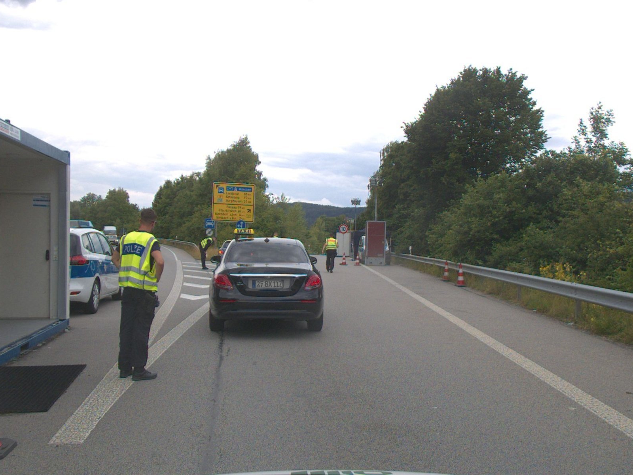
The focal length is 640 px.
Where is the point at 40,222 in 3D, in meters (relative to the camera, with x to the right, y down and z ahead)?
(-4.58, -0.24, 10.55)

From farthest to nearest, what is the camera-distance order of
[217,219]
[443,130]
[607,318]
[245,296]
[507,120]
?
[217,219]
[507,120]
[443,130]
[607,318]
[245,296]

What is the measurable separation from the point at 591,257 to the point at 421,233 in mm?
25960

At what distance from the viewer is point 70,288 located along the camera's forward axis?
1163 cm

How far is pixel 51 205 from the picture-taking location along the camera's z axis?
34.7 feet

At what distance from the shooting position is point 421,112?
138 ft

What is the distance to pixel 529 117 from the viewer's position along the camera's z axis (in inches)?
1707

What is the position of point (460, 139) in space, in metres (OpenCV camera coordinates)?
(9.58, -6.22, 42.72)

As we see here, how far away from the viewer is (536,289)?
55.1 ft

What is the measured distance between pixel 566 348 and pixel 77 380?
21.7 ft

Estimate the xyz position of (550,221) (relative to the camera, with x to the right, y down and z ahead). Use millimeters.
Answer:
(7947, -507, 21820)

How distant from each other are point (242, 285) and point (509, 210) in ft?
50.2

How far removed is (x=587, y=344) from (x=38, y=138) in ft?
27.7

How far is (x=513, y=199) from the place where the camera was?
2282cm

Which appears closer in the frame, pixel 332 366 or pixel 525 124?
pixel 332 366

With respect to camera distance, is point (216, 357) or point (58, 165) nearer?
point (216, 357)

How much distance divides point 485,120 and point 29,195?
32.8m

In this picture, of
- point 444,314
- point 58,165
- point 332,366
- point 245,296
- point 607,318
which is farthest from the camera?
point 444,314

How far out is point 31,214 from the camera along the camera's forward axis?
1053 cm

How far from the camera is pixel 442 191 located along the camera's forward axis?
4558 cm

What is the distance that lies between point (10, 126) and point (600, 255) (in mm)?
15229

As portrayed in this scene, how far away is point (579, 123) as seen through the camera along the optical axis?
29.3 m

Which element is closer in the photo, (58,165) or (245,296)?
(245,296)
